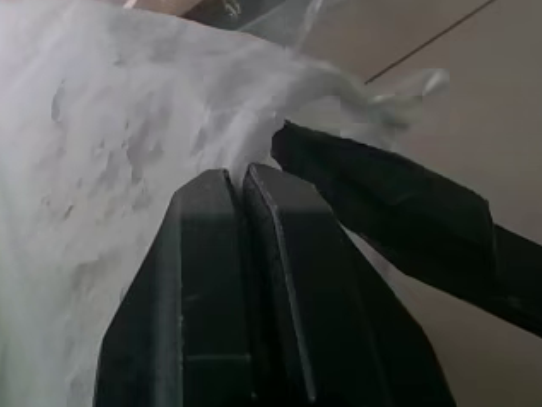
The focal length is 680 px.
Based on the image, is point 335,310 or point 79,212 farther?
point 79,212

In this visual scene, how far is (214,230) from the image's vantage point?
0.08 meters

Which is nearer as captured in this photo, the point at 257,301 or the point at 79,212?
the point at 257,301

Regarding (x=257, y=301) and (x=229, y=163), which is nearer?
(x=257, y=301)

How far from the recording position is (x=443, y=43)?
294 mm

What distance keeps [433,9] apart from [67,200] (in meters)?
0.23

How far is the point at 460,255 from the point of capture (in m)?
0.14

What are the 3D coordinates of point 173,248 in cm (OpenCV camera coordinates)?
(-1.0, 0.5, 7.3)

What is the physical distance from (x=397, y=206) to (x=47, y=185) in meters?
0.07

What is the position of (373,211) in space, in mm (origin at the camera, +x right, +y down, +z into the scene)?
(20, 1, 136)

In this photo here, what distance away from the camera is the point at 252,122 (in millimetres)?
121

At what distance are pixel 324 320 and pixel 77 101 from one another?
0.10 m

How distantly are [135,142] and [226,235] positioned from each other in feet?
0.18

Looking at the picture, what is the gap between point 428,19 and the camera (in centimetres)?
30.4

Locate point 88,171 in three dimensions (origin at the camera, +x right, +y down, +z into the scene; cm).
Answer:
(-3.5, -0.6, 12.8)

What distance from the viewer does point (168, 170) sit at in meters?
0.12

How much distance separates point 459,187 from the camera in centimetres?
14.7

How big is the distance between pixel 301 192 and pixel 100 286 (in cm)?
4.8

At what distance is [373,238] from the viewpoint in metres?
0.14

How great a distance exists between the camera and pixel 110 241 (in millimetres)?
118
